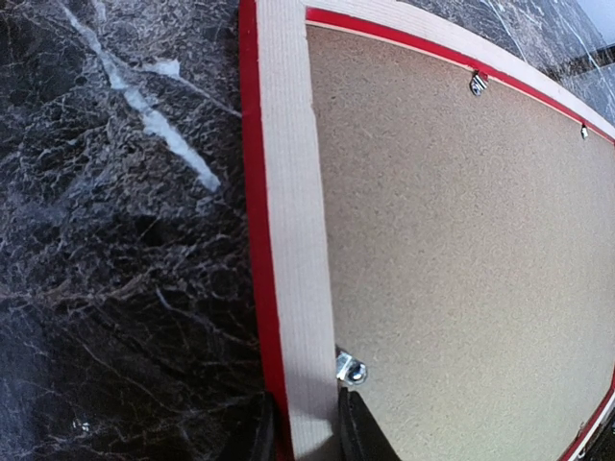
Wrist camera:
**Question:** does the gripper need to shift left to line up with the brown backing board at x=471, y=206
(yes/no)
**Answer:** no

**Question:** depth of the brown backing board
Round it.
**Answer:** I'd say 5 inches.

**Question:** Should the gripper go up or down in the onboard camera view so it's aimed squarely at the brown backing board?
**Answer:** Nudge it up.

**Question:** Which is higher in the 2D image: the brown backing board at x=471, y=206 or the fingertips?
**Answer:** In the 2D image, the brown backing board at x=471, y=206 appears higher than the fingertips.

